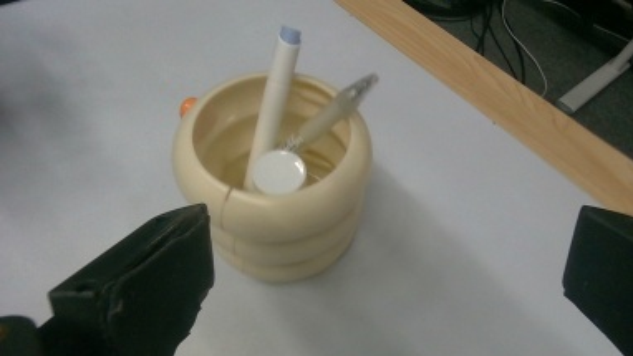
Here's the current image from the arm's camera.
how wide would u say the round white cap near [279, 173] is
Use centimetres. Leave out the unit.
2.5
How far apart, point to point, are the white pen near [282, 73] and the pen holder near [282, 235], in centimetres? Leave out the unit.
8.5
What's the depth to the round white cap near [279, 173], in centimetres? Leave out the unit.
17.0
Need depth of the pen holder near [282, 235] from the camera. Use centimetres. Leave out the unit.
16.8
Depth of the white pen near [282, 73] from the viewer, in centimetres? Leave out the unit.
18.7
